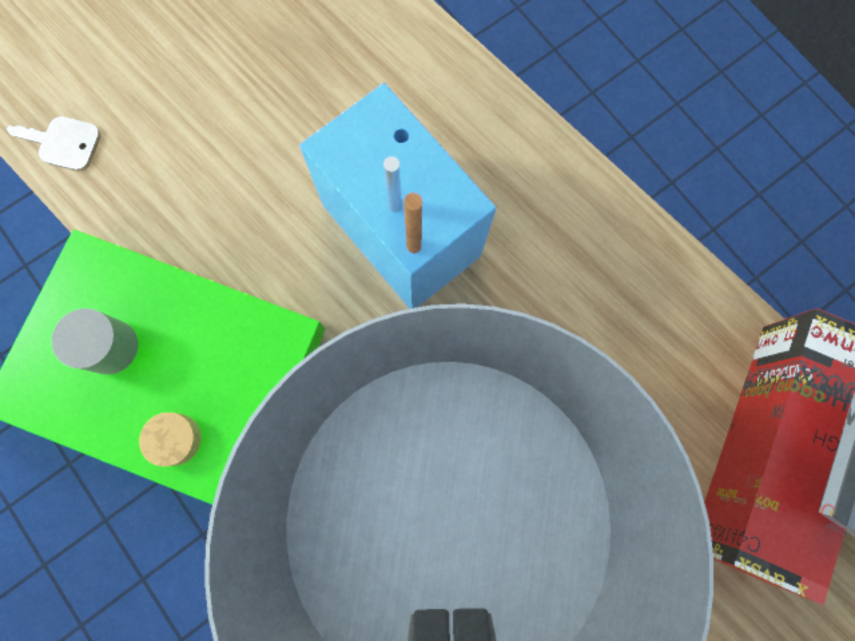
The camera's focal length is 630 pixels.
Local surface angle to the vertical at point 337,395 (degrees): 14 degrees
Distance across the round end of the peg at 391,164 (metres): 0.005 meters
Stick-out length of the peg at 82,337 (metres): 0.023 meters
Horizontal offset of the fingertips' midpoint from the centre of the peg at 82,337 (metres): 0.167 meters
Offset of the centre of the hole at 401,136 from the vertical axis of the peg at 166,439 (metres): 0.153 meters
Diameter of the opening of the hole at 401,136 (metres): 0.006 meters
